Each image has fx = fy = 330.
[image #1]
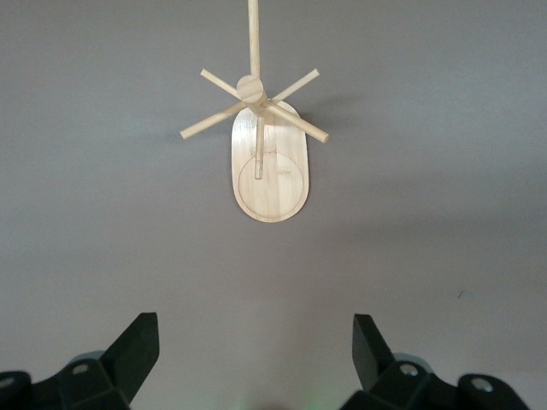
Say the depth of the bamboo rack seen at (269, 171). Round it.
60 cm
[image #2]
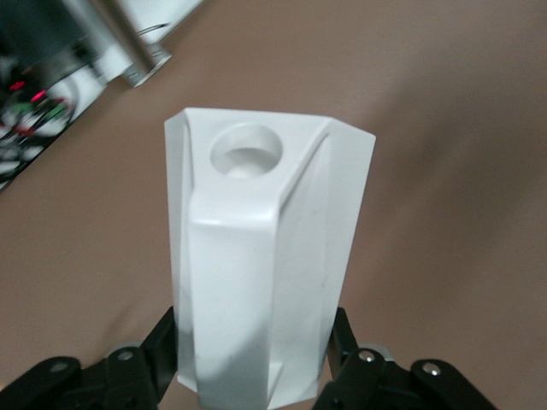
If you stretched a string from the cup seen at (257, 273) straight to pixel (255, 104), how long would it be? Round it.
54 cm
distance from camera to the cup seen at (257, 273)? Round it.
9 cm
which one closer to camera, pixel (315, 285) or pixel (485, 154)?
pixel (315, 285)
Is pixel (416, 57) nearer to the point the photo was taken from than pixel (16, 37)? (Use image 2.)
no
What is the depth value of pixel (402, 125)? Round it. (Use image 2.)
59 cm
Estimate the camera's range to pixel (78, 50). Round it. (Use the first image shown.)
58 cm
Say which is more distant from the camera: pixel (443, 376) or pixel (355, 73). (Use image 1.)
pixel (443, 376)
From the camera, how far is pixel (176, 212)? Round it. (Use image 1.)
62 cm
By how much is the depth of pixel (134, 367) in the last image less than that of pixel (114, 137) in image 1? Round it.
50 cm
